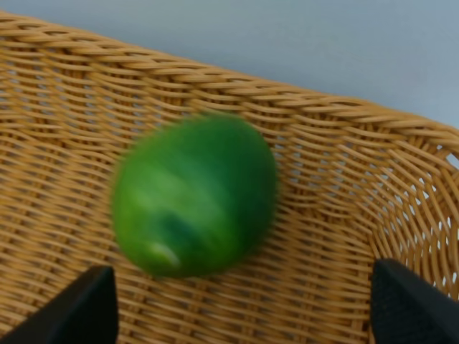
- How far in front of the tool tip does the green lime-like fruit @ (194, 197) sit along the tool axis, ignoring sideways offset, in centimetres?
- 4.9 centimetres
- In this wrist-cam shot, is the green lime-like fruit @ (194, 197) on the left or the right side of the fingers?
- left
